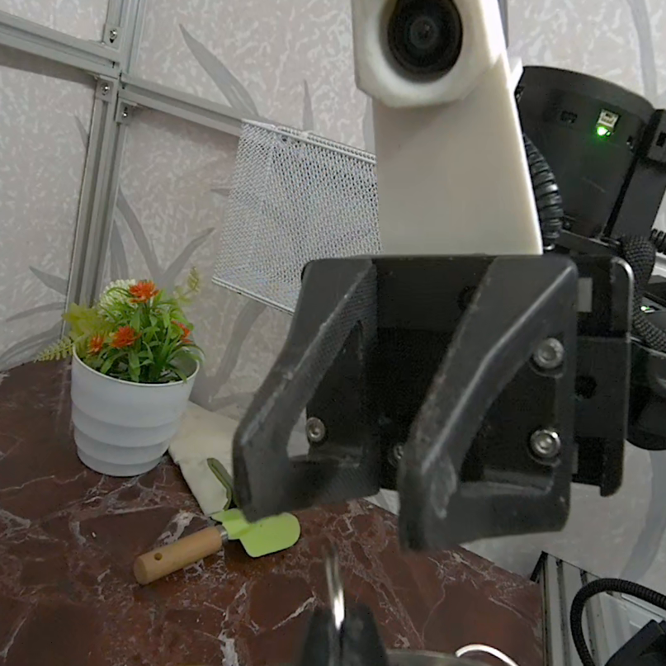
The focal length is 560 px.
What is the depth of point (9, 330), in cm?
75.5
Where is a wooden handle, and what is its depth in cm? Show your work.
Location: (199, 544)
Edge pixels: (133, 573), (222, 536)
Size in the image = √((222 - 133)² + (573 - 536)²) = 96 px
Physical size ≈ 8.3 cm
Depth = focal length · physical size / size in the image = 560 · 8.3 / 96 = 48.4 cm
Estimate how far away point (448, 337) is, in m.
0.162
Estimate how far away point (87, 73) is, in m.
0.732
